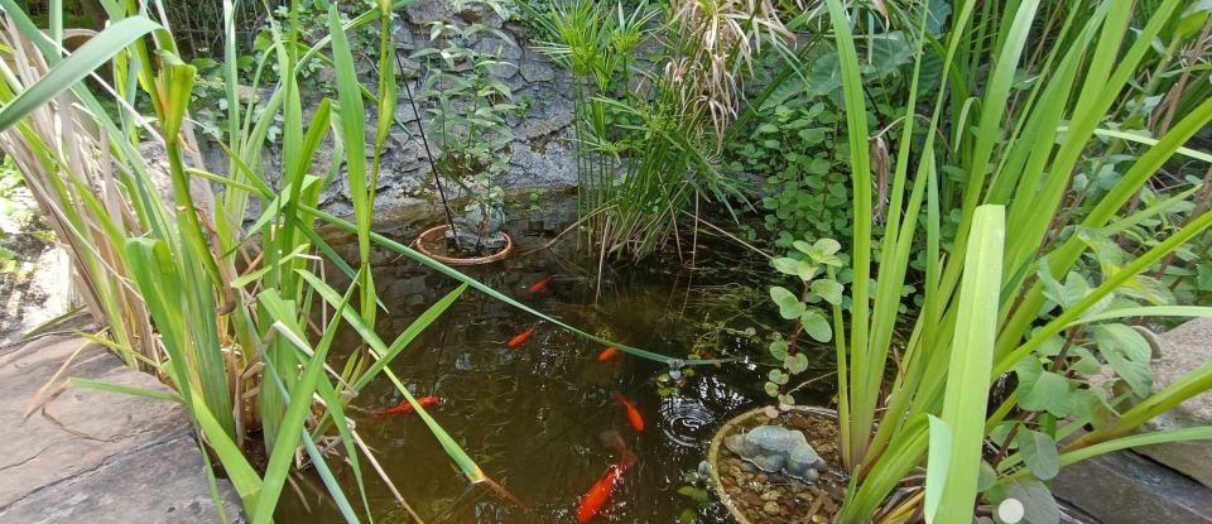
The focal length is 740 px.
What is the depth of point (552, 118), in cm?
246.5
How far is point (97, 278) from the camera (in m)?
0.963
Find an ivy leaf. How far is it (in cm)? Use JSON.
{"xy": [1126, 355], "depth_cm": 75.9}
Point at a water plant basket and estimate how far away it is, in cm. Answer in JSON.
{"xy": [447, 259], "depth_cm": 173.4}
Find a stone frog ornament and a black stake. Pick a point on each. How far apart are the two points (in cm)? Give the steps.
Stone frog ornament: pixel (778, 451), depth ≈ 110.5 cm
Black stake: pixel (428, 153), depth ≈ 172.3 cm
Gap in the image plane ≈ 85.8 cm
Depth gap = 172.3 - 110.5 = 61.8 cm
Straight-line distance = √(gap in the image plane² + depth gap²) = √(85.8² + 61.8²) = 105.7 cm
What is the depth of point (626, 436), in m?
1.220
